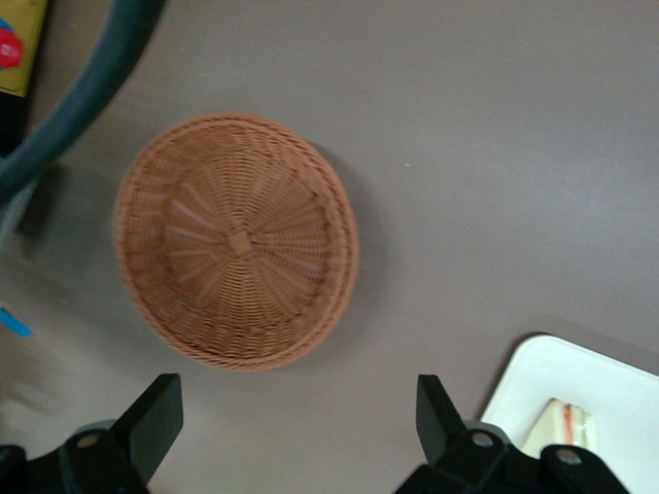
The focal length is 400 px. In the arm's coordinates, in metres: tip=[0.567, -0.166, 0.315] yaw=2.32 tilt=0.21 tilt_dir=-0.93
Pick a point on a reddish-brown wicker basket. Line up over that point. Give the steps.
Reddish-brown wicker basket: at (237, 242)
Spot straight below the gripper: (376, 259)
Error right in the picture ≈ -0.166 m
Error up in the picture ≈ 0.019 m
Picture right, in the arm's axes = (cos(yaw), sin(yaw)) = (cos(2.32), sin(2.32)) = (-0.681, 0.732)
Picture up, in the arm's axes = (-sin(yaw), cos(yaw)) = (-0.732, -0.681)
Move = error right × picture right + error up × picture up = -0.166 × (-0.681, 0.732) + 0.019 × (-0.732, -0.681) = (0.099, -0.134) m
Goal = tip + move = (0.567, -0.166) + (0.099, -0.134) = (0.666, -0.300) m
Distance to move = √(0.099² + (-0.134)²) = 0.167 m
Lined up already (within 0.02 m)? 0.167 ≥ 0.02, so no
